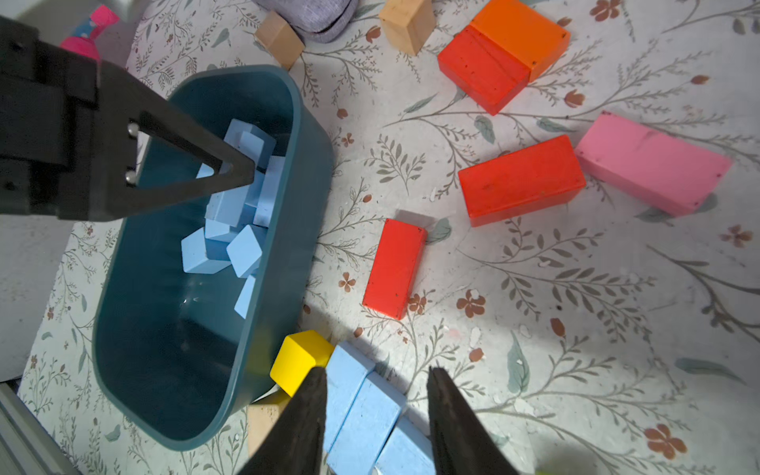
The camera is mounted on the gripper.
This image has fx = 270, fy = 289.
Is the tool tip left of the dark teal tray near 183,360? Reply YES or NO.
NO.
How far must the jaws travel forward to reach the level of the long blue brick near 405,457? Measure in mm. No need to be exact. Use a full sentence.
Depth-wise, along the approach, the long blue brick near 405,457 lies in front of the fingers by 25 millimeters.
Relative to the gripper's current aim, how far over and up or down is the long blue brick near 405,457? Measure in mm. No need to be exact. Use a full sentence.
To center the long blue brick near 405,457 on the tool axis, the gripper moves 16 millimeters to the right and 98 millimeters down.
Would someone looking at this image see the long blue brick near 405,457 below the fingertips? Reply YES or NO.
YES.
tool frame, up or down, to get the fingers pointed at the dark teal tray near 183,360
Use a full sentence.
For pointing at the dark teal tray near 183,360, the required vertical shift in the gripper's own frame is down.
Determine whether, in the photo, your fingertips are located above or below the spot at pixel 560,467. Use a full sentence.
In the photo, the fingertips are above the spot at pixel 560,467.
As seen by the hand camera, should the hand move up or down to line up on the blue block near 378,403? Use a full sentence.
From the wrist cam's viewpoint, getting the tool on the blue block near 378,403 means going down.
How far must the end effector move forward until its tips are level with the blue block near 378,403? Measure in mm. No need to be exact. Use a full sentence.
Along the tool axis, the blue block near 378,403 sits beyond the tool tip by 45 millimeters.
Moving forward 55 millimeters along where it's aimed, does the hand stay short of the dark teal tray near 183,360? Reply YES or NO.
YES.
